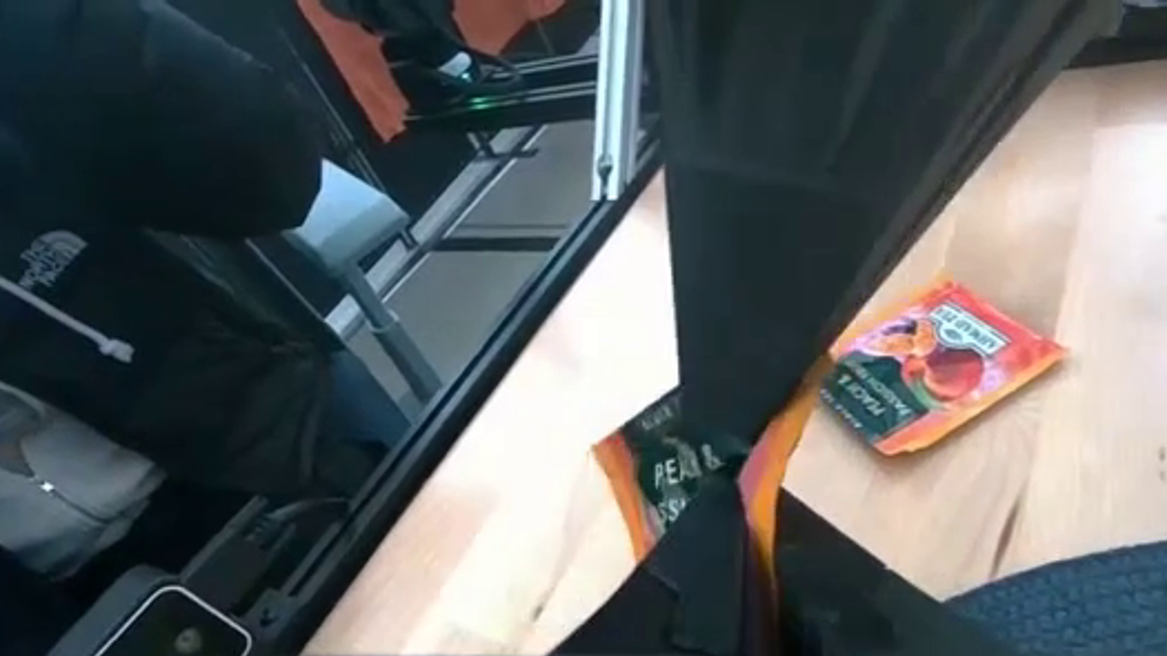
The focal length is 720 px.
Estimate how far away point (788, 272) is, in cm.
8.6
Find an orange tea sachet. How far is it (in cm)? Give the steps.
Location: (943, 356)
Opposite edges: (843, 418), (1004, 314)
Apparent size = √((1004 − 843)² + (418 − 314)²) = 192 px
Actual size ≈ 7.3 cm
Depth = focal length × actual size / apparent size = 720 × 7.3 / 192 = 27.4 cm
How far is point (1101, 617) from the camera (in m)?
0.187
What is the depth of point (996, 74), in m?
0.070
